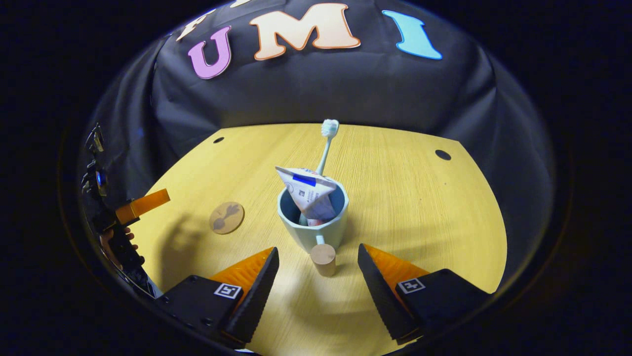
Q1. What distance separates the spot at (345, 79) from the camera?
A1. approx. 41.9 centimeters

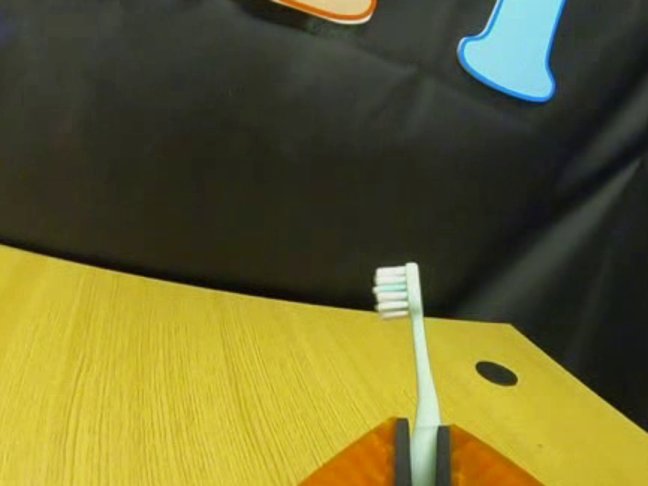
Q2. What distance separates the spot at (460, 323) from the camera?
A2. approx. 58.7 centimeters

